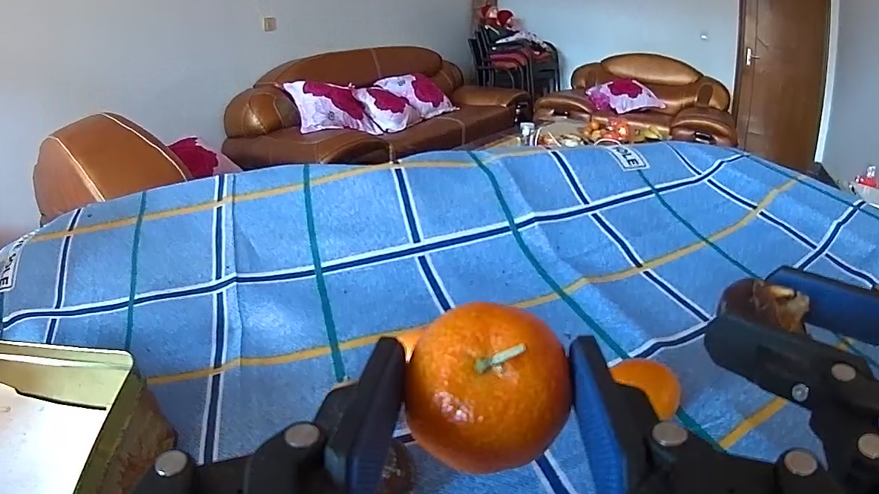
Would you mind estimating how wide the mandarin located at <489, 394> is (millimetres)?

about 41 millimetres

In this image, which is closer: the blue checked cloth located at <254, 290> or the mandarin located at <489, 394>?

the mandarin

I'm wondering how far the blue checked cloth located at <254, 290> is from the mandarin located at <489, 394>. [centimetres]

about 24.9 centimetres

